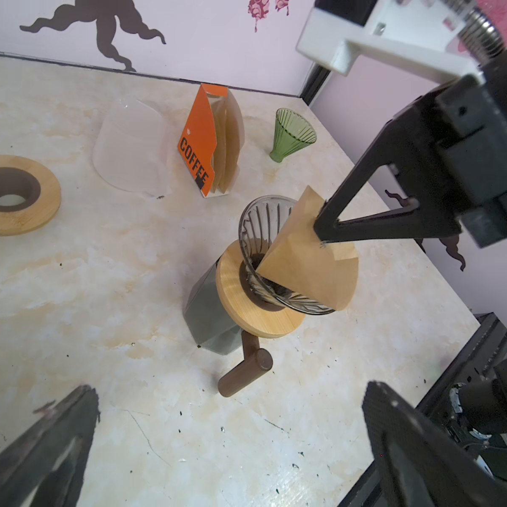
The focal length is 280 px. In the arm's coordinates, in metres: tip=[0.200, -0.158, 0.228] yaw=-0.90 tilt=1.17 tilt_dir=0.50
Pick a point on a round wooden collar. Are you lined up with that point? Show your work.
Round wooden collar: pixel (271, 321)
Where the gripper would land, going straight down: (135, 453)
Gap right in the image: about 0.089 m
Gap up in the image: about 0.089 m
Image right, in the arm's axes = (cos(yaw), sin(yaw)) = (cos(-0.90), sin(-0.90)) = (0.622, -0.783)
Image up, in the arm's axes = (-sin(yaw), cos(yaw)) = (0.783, 0.622)
Move = gap right * image right + gap up * image up = 0.089 * (0.622, -0.783) + 0.089 * (0.783, 0.622) = (0.125, -0.014) m
Goal = tip + move = (0.200, -0.158) + (0.125, -0.014) = (0.325, -0.172) m
Distance to move = sqrt(0.125^2 + (-0.014)^2) = 0.126 m
Lined up (within 0.02 m)? 0.126 >= 0.02, so no
